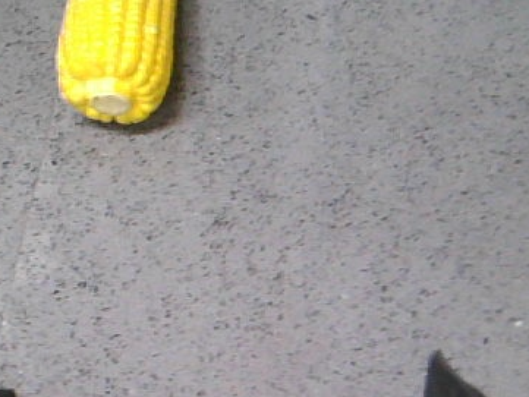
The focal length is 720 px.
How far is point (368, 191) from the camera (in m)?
0.314
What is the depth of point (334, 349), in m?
0.275
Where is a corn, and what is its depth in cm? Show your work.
Pixel: (122, 8)
Edge pixels: (65, 12), (178, 16)
Size in the image = sqrt((178 - 65)^2 + (16 - 12)^2) = 113 px
Actual size ≈ 5.2 cm
Depth = focal length * actual size / size in the image = 720 * 5.2 / 113 = 33.1 cm
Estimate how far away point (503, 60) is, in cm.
35.2
